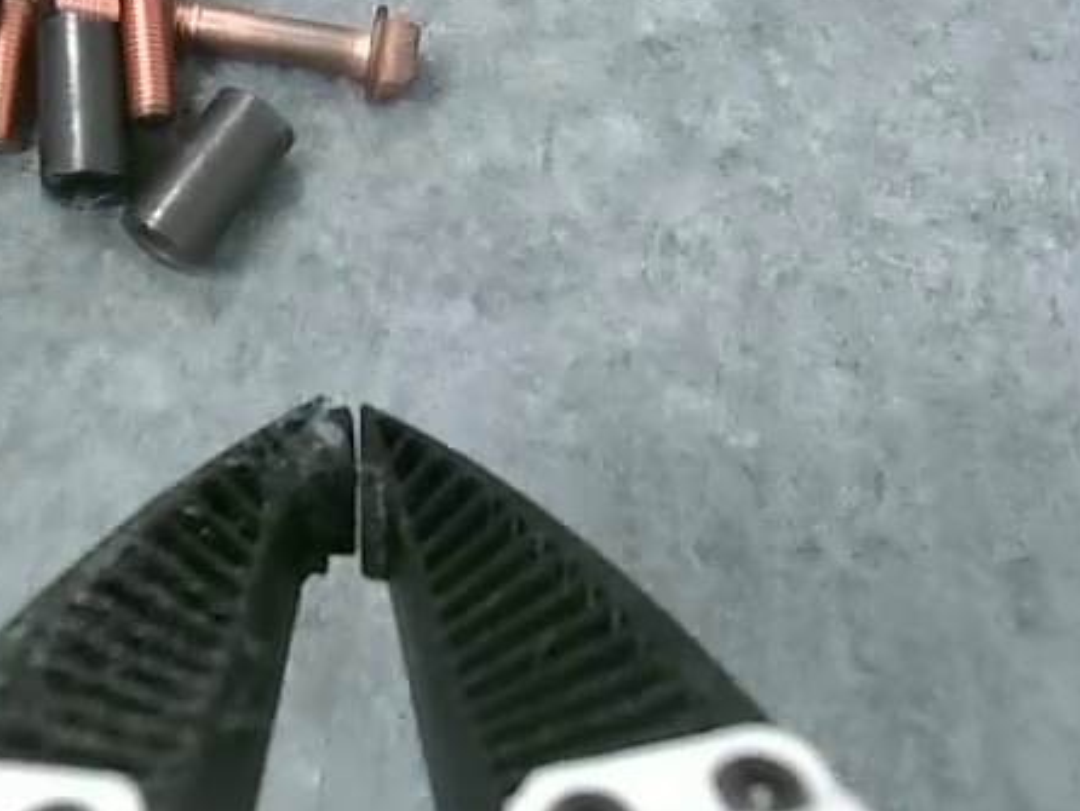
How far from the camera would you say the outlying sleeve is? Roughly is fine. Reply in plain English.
I'd say 203 mm.
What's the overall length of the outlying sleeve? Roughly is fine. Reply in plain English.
35 mm, roughly.
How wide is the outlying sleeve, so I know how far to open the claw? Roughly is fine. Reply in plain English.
Roughly 17 mm.
